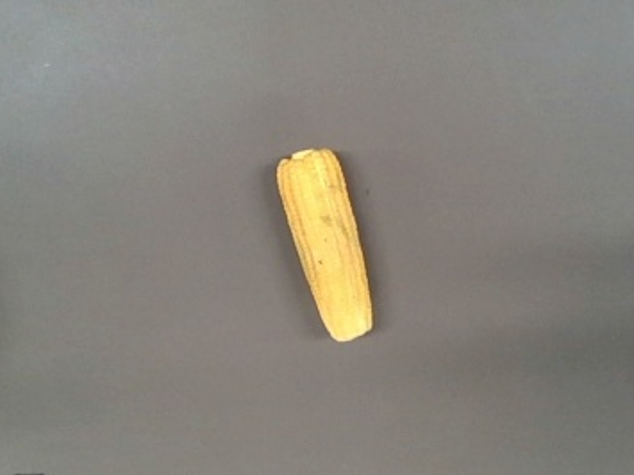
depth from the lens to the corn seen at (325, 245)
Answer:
53.5 cm
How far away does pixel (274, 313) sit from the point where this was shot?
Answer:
59.1 cm
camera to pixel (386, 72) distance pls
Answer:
55.4 cm
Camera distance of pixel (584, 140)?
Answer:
56.2 cm
